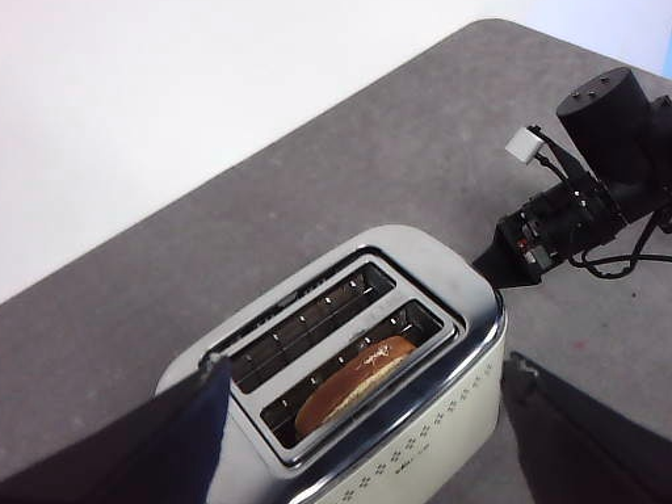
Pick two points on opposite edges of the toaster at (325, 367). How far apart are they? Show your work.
True size ≈ 21.3 cm
Opposite edges: (267, 294), (429, 497)
Size in the image = sqrt((429 - 267)^2 + (497 - 294)^2) = 260 px
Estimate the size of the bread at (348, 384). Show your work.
True size ≈ 10.1 cm
Opposite edges: (296, 427), (406, 338)
Size in the image = sqrt((406 - 296)^2 + (427 - 338)^2) = 141 px
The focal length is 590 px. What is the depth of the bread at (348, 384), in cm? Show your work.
Depth = focal length * true size / size in the image = 590 * 10.1 / 141 = 42.3 cm
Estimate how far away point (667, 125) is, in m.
0.47
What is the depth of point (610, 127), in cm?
47.0
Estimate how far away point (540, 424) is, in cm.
10.9
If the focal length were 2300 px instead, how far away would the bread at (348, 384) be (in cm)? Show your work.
Depth = focal length * true size / size in the image = 2300 * 10.1 / 141 = 164.8 cm
